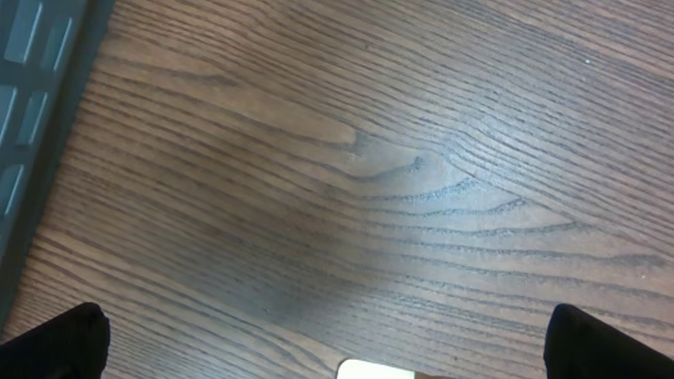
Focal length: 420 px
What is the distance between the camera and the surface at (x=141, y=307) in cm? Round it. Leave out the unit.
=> 25
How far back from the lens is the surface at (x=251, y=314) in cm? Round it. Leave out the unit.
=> 25
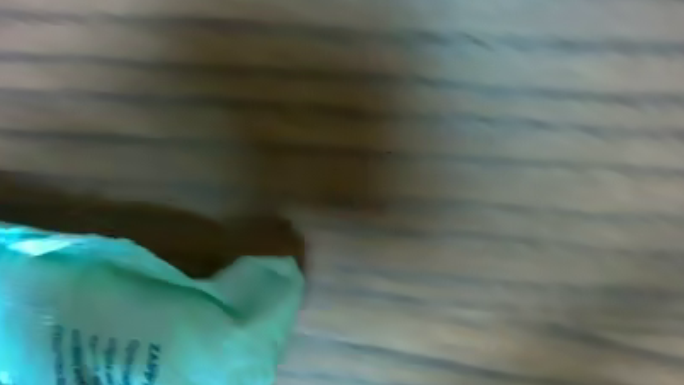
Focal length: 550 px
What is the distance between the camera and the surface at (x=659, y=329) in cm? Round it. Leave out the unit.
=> 11
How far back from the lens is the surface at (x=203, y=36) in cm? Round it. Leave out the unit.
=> 10
